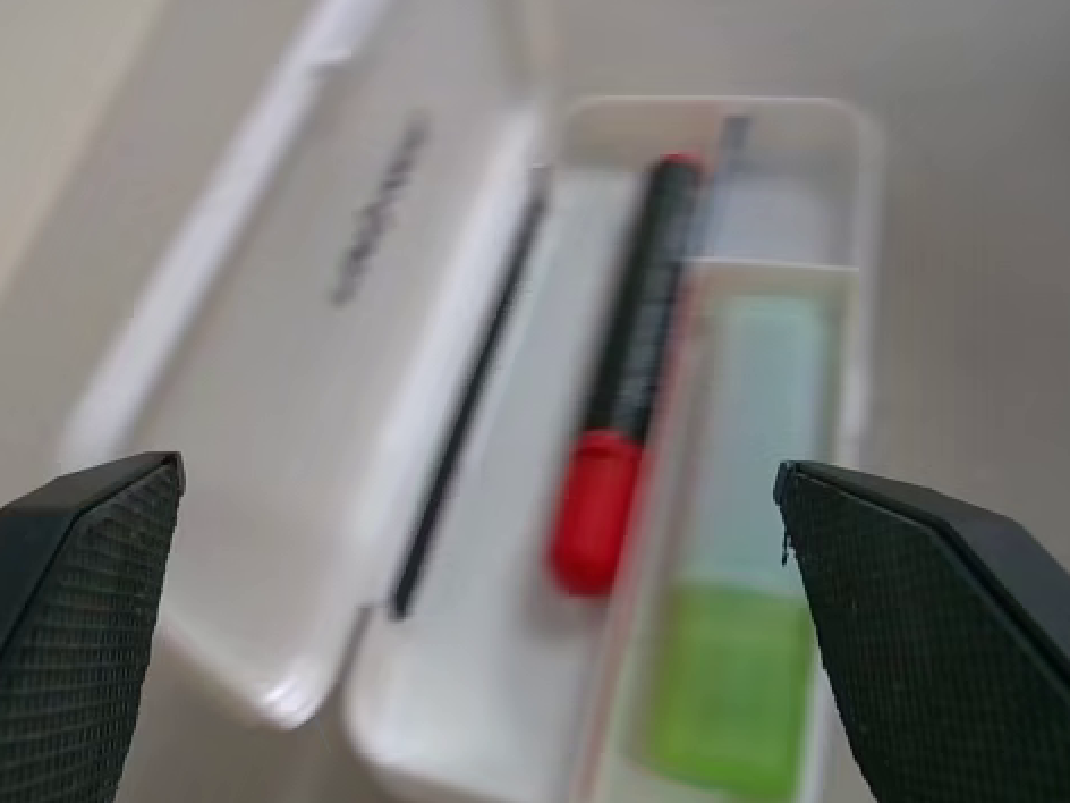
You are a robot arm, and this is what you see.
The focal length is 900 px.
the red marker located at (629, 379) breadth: 1.6 cm
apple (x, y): not visible
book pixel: not in view
